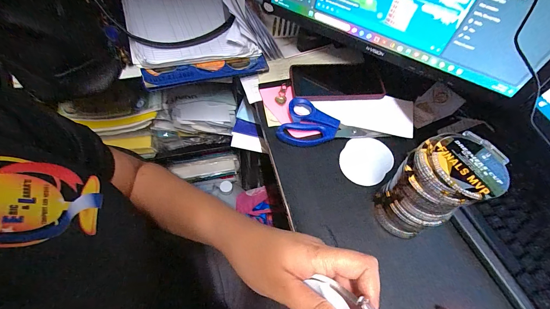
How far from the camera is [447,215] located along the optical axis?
1.017ft

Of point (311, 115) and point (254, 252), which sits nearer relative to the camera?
point (254, 252)

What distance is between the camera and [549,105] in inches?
14.65

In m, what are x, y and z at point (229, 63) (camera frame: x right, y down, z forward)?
(-0.086, -0.172, 0.499)

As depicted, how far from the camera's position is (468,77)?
1.316 ft

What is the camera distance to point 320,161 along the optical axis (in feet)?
1.387

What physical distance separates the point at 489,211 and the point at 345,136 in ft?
0.737

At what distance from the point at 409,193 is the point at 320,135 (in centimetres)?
17.7

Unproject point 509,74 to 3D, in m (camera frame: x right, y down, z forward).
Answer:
(0.333, -0.114, 0.374)

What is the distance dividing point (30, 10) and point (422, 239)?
635 millimetres

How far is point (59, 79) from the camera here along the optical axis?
45.1 centimetres

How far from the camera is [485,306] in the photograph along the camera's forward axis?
32.1cm

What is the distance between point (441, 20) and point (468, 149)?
0.203 m

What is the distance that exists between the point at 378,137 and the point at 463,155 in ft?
0.570

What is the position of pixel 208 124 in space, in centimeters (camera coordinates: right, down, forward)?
(-16.6, -7.5, 66.0)

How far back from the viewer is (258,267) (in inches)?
8.32

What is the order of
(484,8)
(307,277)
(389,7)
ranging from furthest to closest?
(389,7) → (484,8) → (307,277)

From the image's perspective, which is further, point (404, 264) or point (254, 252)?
point (404, 264)

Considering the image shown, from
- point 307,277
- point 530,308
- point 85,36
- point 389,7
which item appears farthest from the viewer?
point 85,36

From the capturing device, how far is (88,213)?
21.1 cm

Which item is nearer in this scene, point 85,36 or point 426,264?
point 426,264

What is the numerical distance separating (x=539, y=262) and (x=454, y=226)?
0.102m

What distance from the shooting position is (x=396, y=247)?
35.7 cm
